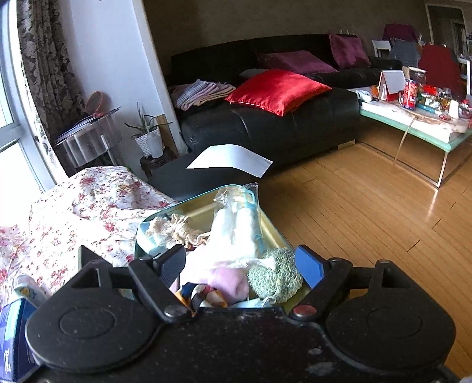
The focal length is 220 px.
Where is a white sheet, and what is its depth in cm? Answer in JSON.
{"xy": [230, 161], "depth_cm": 70.0}
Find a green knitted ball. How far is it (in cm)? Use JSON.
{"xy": [274, 283], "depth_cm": 19.3}
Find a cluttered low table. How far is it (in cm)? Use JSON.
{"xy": [413, 124], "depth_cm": 73.4}
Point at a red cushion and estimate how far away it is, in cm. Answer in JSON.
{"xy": [277, 88], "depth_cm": 94.9}
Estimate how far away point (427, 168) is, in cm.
84.0
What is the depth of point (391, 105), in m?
0.886
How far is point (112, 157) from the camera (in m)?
0.836
